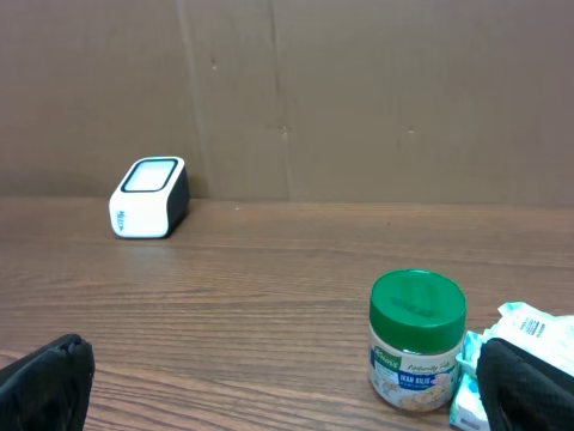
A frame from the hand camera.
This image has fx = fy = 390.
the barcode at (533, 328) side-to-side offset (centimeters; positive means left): -16.4
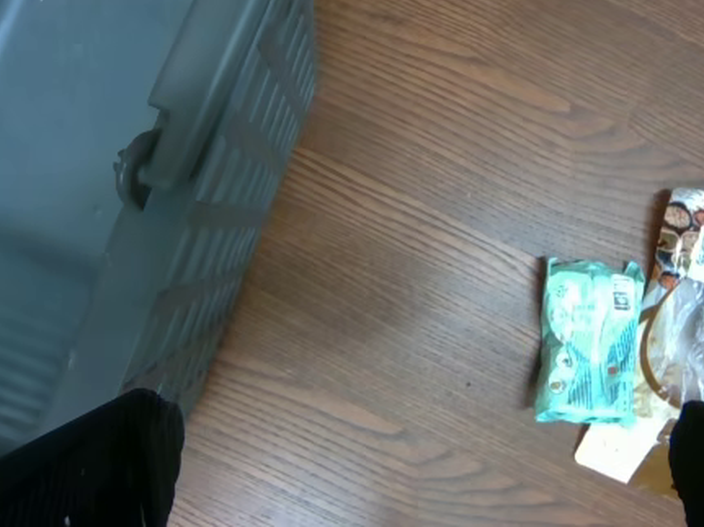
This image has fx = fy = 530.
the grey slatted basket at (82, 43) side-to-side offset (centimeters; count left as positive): 25.2
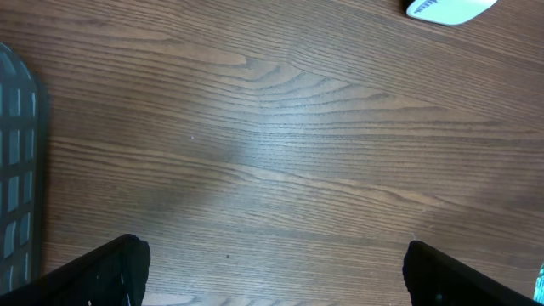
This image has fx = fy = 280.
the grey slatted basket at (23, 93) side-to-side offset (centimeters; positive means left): 20.2
